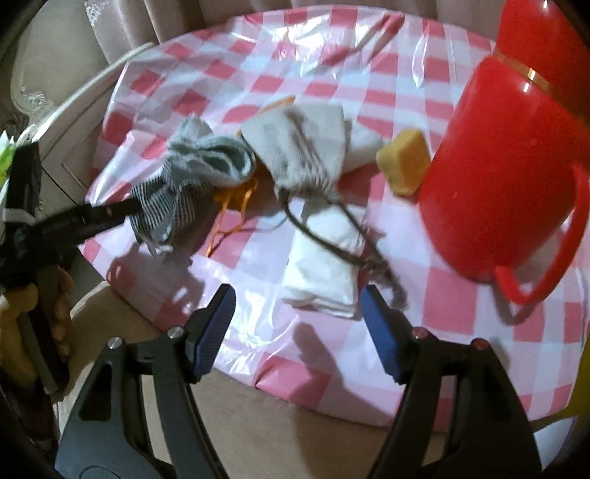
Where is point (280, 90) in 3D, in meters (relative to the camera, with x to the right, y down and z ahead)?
(-0.035, -0.270, 0.382)

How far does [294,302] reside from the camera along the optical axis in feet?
0.517

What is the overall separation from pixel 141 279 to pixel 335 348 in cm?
21.2

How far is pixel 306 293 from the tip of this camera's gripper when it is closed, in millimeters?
19

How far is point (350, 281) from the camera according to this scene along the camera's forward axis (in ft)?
0.491

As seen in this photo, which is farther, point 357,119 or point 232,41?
point 232,41

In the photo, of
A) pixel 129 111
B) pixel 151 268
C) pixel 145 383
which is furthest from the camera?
pixel 129 111

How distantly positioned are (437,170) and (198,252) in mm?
232

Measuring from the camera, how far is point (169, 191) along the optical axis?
20.0 cm

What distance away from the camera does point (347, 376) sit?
0.139 metres

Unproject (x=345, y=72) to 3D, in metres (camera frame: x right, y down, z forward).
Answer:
(0.097, -0.319, 0.376)

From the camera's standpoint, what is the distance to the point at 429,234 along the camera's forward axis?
18.3cm

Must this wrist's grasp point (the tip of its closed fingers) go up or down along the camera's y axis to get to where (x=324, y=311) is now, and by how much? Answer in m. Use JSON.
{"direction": "down", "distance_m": 0.026}

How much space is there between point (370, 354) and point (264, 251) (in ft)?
0.416

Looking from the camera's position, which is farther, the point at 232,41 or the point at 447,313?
the point at 232,41

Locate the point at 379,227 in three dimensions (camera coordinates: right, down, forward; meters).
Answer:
(0.075, -0.001, 0.201)

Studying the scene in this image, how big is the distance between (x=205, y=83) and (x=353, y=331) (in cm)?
47.5

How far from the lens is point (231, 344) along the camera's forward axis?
162 millimetres

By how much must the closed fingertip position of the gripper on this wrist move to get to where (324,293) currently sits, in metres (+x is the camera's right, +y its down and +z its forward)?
(0.016, 0.006, 0.016)

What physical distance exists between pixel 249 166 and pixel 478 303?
9.44 inches

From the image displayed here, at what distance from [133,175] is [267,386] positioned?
1.173 feet

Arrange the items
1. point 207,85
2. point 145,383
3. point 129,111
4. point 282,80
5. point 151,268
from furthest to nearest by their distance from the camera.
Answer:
1. point 282,80
2. point 207,85
3. point 129,111
4. point 151,268
5. point 145,383

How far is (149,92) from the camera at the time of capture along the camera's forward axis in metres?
0.299

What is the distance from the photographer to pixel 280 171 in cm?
16.1

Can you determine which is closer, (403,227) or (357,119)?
(403,227)

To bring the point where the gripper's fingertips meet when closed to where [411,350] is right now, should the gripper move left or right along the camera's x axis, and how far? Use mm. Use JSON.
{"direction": "right", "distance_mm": 40}

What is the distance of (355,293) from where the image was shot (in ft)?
0.479
